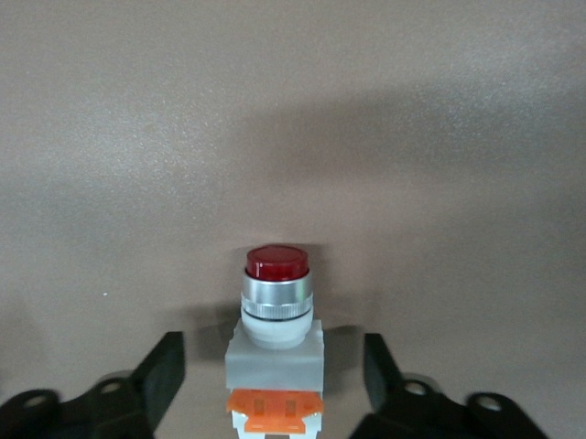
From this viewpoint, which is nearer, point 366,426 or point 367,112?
point 366,426

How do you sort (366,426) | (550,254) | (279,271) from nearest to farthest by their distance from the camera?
(366,426), (279,271), (550,254)

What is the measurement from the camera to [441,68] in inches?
5.19

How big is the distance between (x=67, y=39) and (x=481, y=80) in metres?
0.158

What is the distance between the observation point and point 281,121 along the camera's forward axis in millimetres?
138

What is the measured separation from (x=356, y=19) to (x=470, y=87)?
5.0cm

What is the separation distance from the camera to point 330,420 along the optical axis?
170 millimetres

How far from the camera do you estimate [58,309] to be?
0.527ft

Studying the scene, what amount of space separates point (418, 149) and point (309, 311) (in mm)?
76

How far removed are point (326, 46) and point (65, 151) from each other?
112mm

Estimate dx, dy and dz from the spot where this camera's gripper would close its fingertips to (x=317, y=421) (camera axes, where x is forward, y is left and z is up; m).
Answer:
(-0.025, -0.019, -0.016)

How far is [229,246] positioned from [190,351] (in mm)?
55

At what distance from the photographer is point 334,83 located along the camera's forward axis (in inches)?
5.29

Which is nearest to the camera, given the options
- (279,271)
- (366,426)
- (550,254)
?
(366,426)

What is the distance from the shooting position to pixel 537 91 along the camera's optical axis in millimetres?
133

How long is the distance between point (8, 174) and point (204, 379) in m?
0.123

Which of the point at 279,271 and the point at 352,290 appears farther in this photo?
the point at 352,290

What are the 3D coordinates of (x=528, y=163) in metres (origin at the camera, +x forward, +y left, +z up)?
(0.139, -0.092, 0.024)

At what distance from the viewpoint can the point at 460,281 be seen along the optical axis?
0.151 m

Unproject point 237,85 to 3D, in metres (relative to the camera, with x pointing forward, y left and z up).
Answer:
(0.136, 0.022, 0.053)

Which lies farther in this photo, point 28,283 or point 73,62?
point 28,283

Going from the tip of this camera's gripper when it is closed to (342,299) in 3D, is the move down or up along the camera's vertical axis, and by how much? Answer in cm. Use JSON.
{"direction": "up", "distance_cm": 2.9}

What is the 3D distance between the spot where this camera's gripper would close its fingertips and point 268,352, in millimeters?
35

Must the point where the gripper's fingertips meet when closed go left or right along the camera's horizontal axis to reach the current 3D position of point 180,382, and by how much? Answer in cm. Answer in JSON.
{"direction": "left", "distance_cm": 3.9}

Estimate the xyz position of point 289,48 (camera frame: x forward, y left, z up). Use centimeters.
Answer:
(13.2, 0.2, 6.5)

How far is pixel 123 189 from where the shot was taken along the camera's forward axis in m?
0.147

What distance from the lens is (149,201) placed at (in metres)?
0.148
